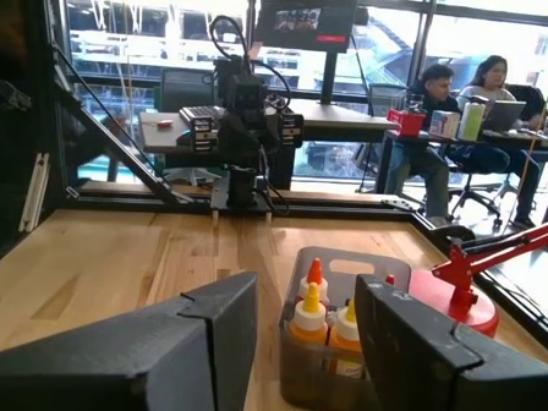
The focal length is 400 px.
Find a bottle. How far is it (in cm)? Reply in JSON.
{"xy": [308, 329], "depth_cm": 34.4}
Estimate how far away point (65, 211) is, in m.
0.761
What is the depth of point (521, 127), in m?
2.614
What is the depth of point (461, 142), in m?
2.406
